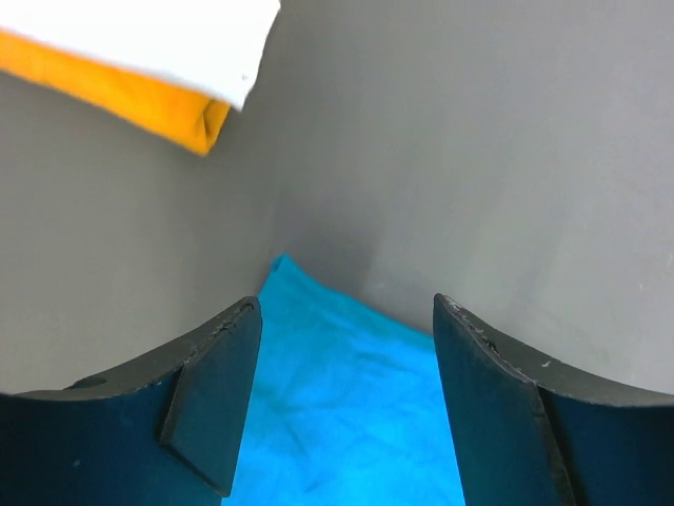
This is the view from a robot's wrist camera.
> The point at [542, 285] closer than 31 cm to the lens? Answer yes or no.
Yes
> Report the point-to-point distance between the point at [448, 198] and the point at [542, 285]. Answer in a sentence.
As the crow flies, the point at [448, 198] to the point at [542, 285] is 6.7 cm.
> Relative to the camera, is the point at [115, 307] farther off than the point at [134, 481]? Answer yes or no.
Yes
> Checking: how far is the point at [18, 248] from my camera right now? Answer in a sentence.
In camera coordinates, the point at [18, 248] has a depth of 16.0 cm.
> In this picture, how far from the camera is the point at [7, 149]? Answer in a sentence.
The point at [7, 149] has a depth from the camera of 15.7 cm.
